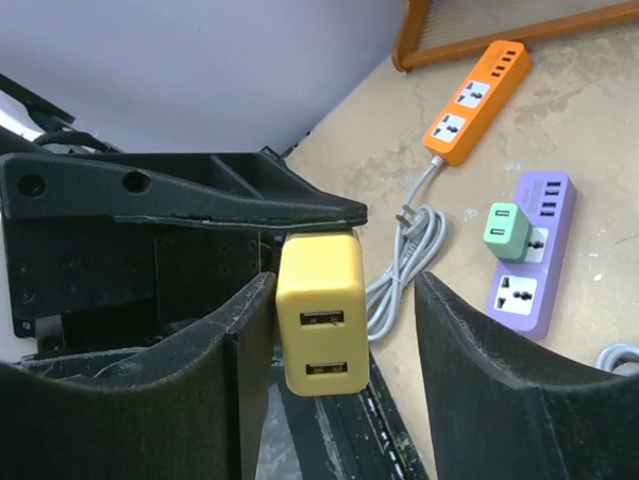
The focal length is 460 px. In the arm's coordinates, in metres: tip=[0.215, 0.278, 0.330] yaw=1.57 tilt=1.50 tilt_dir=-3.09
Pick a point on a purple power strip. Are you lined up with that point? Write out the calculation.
Purple power strip: pixel (525, 280)
Going straight down, the gripper lands at: (590, 429)
Gap right in the image ≈ -0.014 m
Gap up in the image ≈ 0.122 m
Image right, in the arm's axes = (cos(yaw), sin(yaw)) = (cos(1.57), sin(1.57)) = (0.001, 1.000)
Image up, in the arm's axes = (-sin(yaw), cos(yaw)) = (-1.000, 0.001)
Move = gap right × image right + gap up × image up = -0.014 × (0.001, 1.000) + 0.122 × (-1.000, 0.001) = (-0.122, -0.014) m
Target = tip + move = (0.215, 0.278) + (-0.122, -0.014) = (0.093, 0.264) m
Distance to move = √((-0.122)² + (-0.014)²) = 0.123 m
Lined up (within 0.02 m)? 0.123 ≥ 0.02, so no
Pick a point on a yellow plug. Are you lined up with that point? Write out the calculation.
Yellow plug: pixel (321, 301)
Going straight down, the gripper lands at: (590, 429)
Gap right in the image ≈ 0.004 m
Gap up in the image ≈ -0.015 m (as if seen from straight overhead; perspective puts the point's pixel above the landing spot)
Image right, in the arm's axes = (cos(yaw), sin(yaw)) = (cos(1.57), sin(1.57)) = (0.001, 1.000)
Image up, in the arm's axes = (-sin(yaw), cos(yaw)) = (-1.000, 0.001)
Move = gap right × image right + gap up × image up = 0.004 × (0.001, 1.000) + (-0.015) × (-1.000, 0.001) = (0.015, 0.004) m
Target = tip + move = (0.215, 0.278) + (0.015, 0.004) = (0.230, 0.282) m
Distance to move = √(0.015² + 0.004²) = 0.016 m
Lined up (within 0.02 m)? 0.016 < 0.02, so yes
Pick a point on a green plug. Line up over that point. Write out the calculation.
Green plug: pixel (506, 234)
Going straight down, the gripper lands at: (590, 429)
Gap right in the image ≈ -0.009 m
Gap up in the image ≈ 0.145 m
Image right, in the arm's axes = (cos(yaw), sin(yaw)) = (cos(1.57), sin(1.57)) = (0.001, 1.000)
Image up, in the arm's axes = (-sin(yaw), cos(yaw)) = (-1.000, 0.001)
Move = gap right × image right + gap up × image up = -0.009 × (0.001, 1.000) + 0.145 × (-1.000, 0.001) = (-0.145, -0.009) m
Target = tip + move = (0.215, 0.278) + (-0.145, -0.009) = (0.070, 0.269) m
Distance to move = √((-0.145)² + (-0.009)²) = 0.145 m
Lined up before moving (within 0.02 m)? 0.145 ≥ 0.02, so no
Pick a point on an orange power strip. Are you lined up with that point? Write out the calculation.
Orange power strip: pixel (472, 110)
Going straight down, the gripper lands at: (590, 429)
Gap right in the image ≈ -0.026 m
Gap up in the image ≈ 0.344 m
Image right, in the arm's axes = (cos(yaw), sin(yaw)) = (cos(1.57), sin(1.57)) = (0.001, 1.000)
Image up, in the arm's axes = (-sin(yaw), cos(yaw)) = (-1.000, 0.001)
Move = gap right × image right + gap up × image up = -0.026 × (0.001, 1.000) + 0.344 × (-1.000, 0.001) = (-0.344, -0.026) m
Target = tip + move = (0.215, 0.278) + (-0.344, -0.026) = (-0.129, 0.252) m
Distance to move = √((-0.344)² + (-0.026)²) = 0.345 m
Lined up (within 0.02 m)? 0.345 ≥ 0.02, so no
